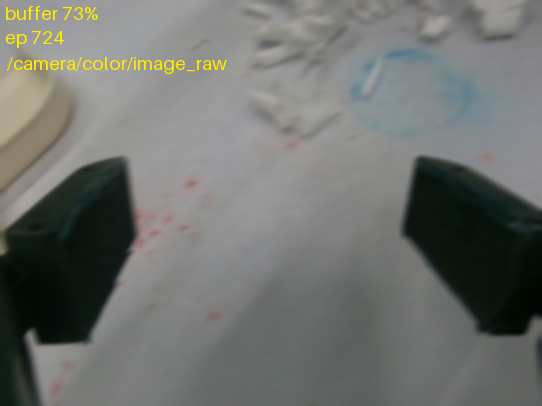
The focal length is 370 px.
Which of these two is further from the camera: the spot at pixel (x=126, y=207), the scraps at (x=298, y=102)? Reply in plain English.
In terms of distance to the camera, between the spot at pixel (x=126, y=207) and the scraps at (x=298, y=102) the larger belongs to the scraps at (x=298, y=102).
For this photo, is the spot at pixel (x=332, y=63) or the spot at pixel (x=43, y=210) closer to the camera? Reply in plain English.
Of the spot at pixel (x=332, y=63) and the spot at pixel (x=43, y=210), the lower depth value goes to the spot at pixel (x=43, y=210).
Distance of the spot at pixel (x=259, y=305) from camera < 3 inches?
no
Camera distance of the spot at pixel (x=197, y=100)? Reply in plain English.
Along the camera's viewing axis, the spot at pixel (x=197, y=100) is 7.2 inches out.
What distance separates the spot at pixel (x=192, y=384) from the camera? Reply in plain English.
The distance between the lens and the spot at pixel (x=192, y=384) is 4.6 inches.
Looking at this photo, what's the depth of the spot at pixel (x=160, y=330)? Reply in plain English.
The z-distance from the camera to the spot at pixel (x=160, y=330) is 5.0 inches.
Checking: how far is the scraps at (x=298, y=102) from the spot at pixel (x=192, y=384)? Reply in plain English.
The estimated distance from the spot at pixel (x=192, y=384) to the scraps at (x=298, y=102) is 4.8 inches.
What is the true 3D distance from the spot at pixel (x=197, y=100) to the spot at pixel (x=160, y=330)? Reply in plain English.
The direct distance between the spot at pixel (x=197, y=100) and the spot at pixel (x=160, y=330) works out to 4.4 inches.
